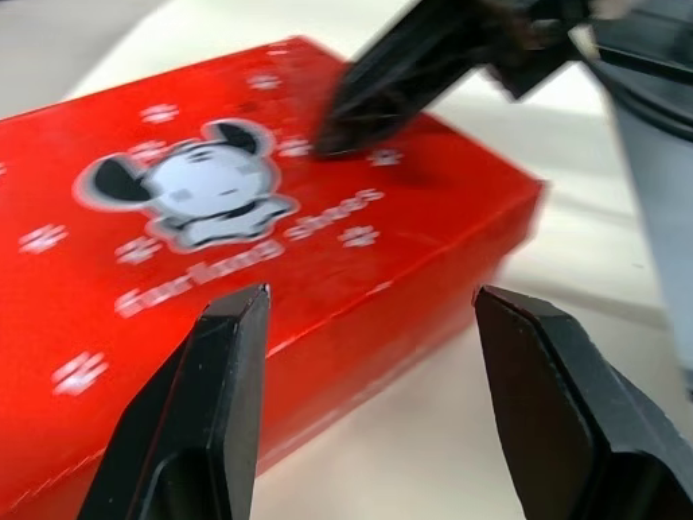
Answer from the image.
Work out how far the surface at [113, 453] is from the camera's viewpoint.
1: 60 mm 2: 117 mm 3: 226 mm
1: 60 mm
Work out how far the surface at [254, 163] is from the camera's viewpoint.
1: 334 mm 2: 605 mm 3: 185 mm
3: 185 mm
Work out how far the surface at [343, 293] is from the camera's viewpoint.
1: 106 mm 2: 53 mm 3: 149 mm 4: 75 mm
3: 149 mm
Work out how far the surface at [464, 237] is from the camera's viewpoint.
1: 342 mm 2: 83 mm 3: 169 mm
3: 169 mm
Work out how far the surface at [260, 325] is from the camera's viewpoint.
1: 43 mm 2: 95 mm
2: 95 mm
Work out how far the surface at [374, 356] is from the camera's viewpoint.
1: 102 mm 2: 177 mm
2: 177 mm
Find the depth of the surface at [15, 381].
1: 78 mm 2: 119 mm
2: 119 mm
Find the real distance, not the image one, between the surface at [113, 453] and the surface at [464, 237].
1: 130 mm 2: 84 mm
1: 130 mm
